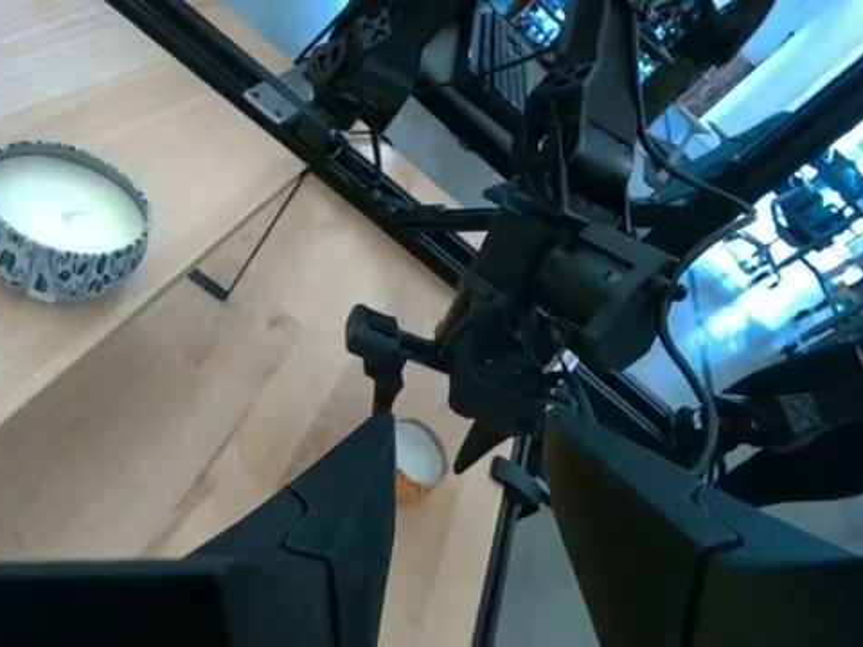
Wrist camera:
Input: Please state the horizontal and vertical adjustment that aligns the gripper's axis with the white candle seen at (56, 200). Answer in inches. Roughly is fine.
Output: 6 inches to the left / 1 inch up.
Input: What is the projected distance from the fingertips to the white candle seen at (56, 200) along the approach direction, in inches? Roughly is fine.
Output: 5 inches.
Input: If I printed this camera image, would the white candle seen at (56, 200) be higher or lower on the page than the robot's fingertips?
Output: In the camera image, the white candle seen at (56, 200) appears higher than the robot's fingertips.
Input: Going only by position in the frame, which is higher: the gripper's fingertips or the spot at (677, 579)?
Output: In the frame, the gripper's fingertips appear higher than the spot at (677, 579).
